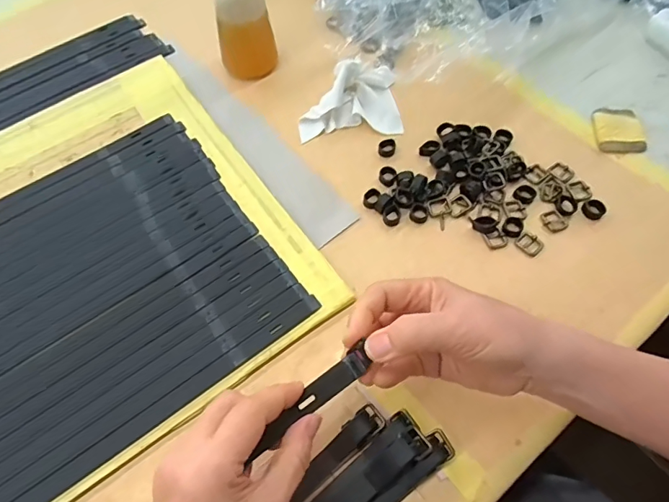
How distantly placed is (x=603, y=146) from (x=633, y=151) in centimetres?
2.8

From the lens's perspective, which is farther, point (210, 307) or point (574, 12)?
point (574, 12)

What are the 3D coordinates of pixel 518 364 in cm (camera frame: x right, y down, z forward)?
(11.6, 7.1, 29.1)

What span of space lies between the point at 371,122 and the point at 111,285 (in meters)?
0.32

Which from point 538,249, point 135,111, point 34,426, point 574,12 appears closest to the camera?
point 34,426

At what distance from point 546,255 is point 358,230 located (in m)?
0.17

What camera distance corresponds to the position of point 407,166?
1.571ft

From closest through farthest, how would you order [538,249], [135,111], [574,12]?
[538,249]
[135,111]
[574,12]

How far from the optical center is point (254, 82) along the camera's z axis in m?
0.55

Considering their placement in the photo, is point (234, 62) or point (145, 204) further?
point (234, 62)

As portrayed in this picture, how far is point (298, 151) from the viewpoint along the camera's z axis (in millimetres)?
498

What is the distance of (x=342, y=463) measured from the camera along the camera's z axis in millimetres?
337

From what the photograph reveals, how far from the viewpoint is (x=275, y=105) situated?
52.3 centimetres

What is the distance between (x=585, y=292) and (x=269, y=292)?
0.929 ft

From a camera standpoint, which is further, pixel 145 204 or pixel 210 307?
pixel 145 204

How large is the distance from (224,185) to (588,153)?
14.83 inches

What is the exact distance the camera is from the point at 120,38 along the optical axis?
589 mm

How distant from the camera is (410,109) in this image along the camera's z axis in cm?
51.4

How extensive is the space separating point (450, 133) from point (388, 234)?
0.14 metres

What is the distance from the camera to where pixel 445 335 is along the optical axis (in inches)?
10.88

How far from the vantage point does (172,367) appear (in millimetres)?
380

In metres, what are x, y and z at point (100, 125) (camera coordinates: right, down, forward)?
(-0.266, -0.142, 0.506)

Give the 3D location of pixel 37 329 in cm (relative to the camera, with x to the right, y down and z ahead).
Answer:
(-26.5, 7.0, 39.5)
